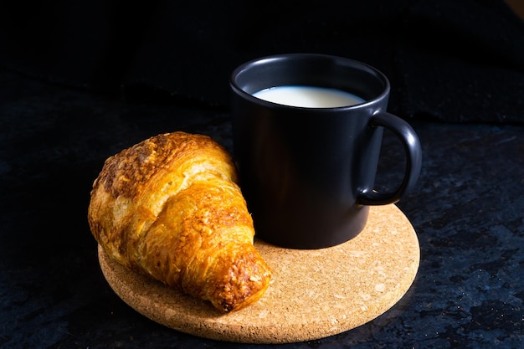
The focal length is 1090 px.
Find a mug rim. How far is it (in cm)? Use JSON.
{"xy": [308, 56], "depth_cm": 65.2}
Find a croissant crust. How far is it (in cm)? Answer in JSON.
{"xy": [180, 219], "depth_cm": 57.6}
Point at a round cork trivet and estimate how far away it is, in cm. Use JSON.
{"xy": [295, 288], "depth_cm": 59.3}
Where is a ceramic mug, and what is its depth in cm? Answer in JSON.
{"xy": [314, 149], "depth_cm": 59.8}
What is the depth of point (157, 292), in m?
0.589
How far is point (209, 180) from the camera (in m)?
0.608
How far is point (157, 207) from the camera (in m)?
0.587
